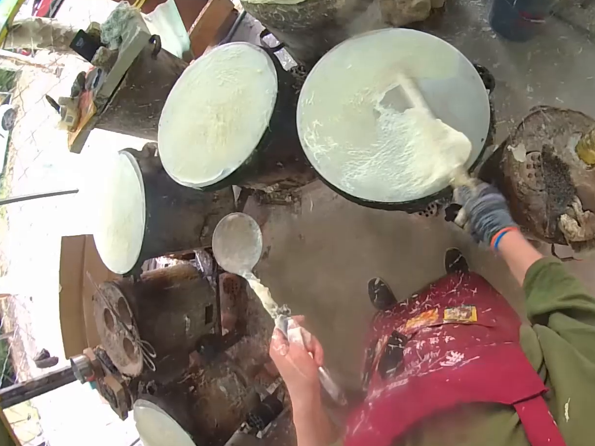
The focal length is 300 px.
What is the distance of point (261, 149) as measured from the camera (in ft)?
2.194

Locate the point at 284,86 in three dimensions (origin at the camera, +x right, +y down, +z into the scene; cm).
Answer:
(-4.8, -31.8, 65.3)

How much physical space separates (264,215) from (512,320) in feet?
4.061

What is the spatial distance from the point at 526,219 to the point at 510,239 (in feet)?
0.934

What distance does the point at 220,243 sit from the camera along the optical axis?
1.534ft

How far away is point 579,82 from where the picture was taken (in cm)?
95.0

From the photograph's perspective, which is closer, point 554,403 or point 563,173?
point 554,403

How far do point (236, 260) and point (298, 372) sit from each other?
20.4 cm

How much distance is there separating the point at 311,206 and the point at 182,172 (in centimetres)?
80.9

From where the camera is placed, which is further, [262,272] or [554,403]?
[262,272]

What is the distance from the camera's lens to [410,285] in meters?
1.334

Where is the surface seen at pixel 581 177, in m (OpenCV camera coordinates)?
(0.702, -0.146, 0.502)

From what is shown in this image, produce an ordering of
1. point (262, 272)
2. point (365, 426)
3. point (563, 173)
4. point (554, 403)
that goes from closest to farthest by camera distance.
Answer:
point (554, 403) → point (365, 426) → point (563, 173) → point (262, 272)

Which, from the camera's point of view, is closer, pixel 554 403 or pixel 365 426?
pixel 554 403

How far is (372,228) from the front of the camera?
4.445 feet

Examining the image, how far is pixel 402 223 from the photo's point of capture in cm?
132.0

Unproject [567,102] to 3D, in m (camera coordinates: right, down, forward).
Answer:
(1.297, -0.696, 0.976)

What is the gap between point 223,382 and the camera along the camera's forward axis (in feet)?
3.739

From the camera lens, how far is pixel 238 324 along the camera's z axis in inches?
63.60

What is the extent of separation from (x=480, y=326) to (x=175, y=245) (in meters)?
0.971

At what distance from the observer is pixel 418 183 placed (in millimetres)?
527

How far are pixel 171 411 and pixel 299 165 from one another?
946mm

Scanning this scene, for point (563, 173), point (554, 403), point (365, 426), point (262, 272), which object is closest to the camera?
point (554, 403)
